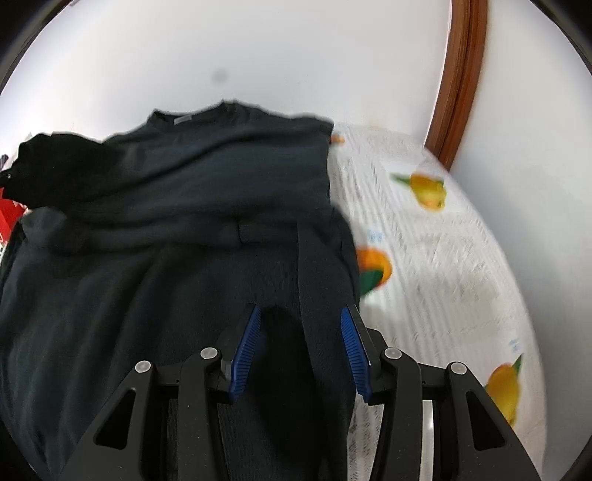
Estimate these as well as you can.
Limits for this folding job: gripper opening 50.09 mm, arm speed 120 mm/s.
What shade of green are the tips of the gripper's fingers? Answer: They're blue, not green.
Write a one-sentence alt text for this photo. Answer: A gripper with two blue-tipped fingers reaches over a dark garment laid on a white surface decorated with fruit.
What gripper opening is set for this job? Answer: The gripper opening is set to 50.09 mm.
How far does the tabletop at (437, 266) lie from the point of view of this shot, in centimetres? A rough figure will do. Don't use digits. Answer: eighteen centimetres
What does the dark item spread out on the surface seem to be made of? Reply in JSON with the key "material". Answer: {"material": "fabric"}
